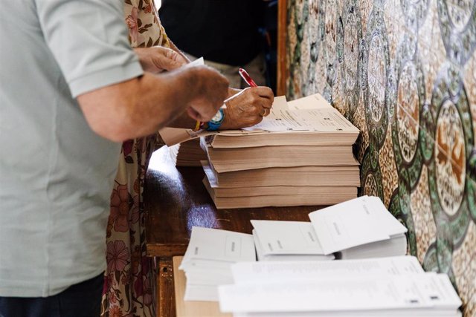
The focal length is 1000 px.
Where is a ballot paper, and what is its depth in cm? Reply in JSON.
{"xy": [323, 269], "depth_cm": 148.9}
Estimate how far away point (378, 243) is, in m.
1.598
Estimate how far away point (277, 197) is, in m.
1.847
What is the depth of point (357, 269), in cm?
148.7
